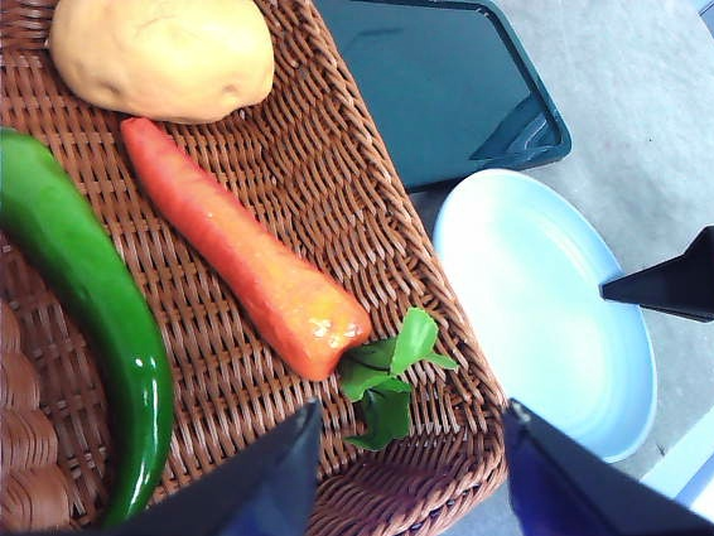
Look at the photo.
(1) What lateral offset do the fingertips have to make up to be aligned with the carrot? (Unit: m) No need to be exact.
Solution: left 0.07
(2) Given the wrist camera frame, should the end effector be moved up or down to point directly at the tan potato?
Solution: up
(3) Within 0.05 m, is the end effector aimed at the long green pepper?
Solution: Nope.
(4) In gripper-forward terms, how far away is the long green pepper from the tips? (Unit: m) No need to be exact. Leave out the unit.
Solution: 0.09
(5) Should you shift left or right to be lined up with the tan potato?
Solution: left
